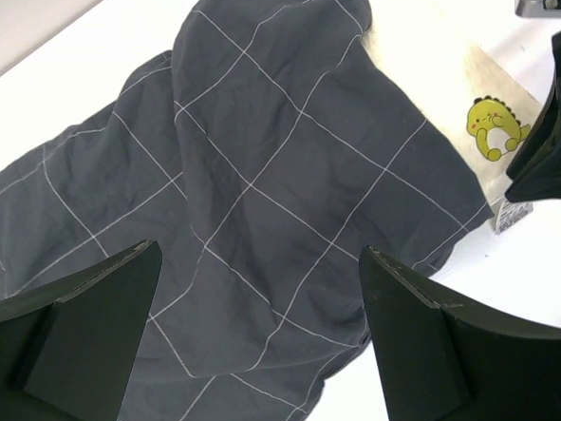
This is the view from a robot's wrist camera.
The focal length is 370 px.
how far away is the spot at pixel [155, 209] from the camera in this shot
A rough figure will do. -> Approximately 0.35 m.
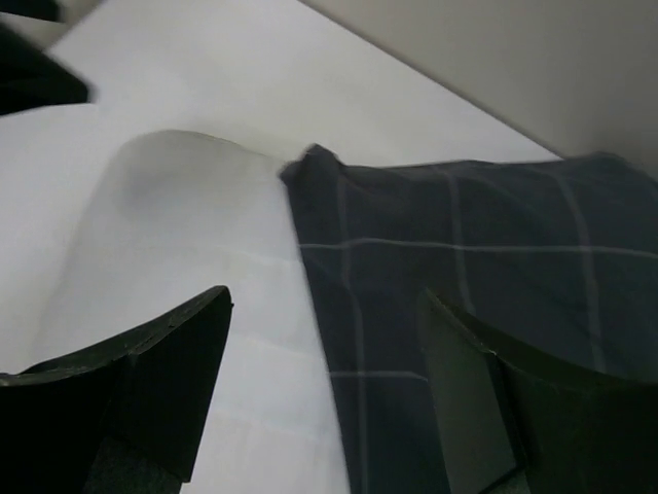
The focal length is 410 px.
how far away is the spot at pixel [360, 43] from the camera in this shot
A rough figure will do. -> Approximately 0.50 m.
